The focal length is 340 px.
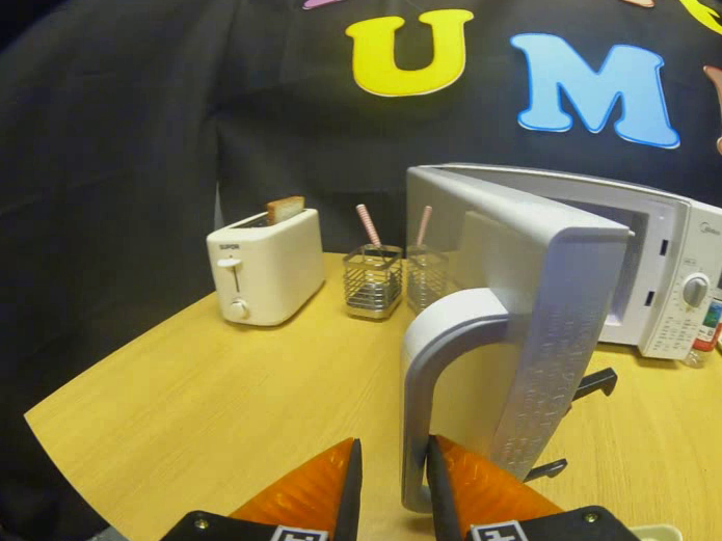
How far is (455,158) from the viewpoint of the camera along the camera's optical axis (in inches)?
26.40

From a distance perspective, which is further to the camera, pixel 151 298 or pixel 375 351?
pixel 151 298

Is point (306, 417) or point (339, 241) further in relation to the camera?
point (339, 241)

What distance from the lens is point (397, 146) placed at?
0.72 meters

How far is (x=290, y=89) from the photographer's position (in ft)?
2.52

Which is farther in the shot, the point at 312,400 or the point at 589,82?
the point at 589,82

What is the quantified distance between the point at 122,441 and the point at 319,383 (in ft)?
0.85

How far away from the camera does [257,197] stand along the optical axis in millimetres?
908

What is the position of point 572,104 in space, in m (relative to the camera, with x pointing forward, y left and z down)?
(0.510, -0.408, -0.405)

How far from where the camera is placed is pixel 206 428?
11.69 inches

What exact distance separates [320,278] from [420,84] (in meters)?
0.53

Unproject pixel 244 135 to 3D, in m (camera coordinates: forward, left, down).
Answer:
(0.859, 0.333, -0.444)

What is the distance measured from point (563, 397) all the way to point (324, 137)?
2.679ft

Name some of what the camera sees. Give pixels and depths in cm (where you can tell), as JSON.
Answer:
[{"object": "white toaster", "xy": [266, 269], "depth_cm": 45.9}, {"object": "wooden table", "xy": [206, 409], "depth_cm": 32.8}, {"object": "white microwave", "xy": [678, 264], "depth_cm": 25.7}, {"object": "bottle", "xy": [717, 310]}]

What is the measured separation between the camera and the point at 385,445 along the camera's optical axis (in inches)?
10.59

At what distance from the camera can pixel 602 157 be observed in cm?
51.9

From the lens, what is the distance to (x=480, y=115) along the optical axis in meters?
0.61

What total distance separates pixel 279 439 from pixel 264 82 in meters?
0.95
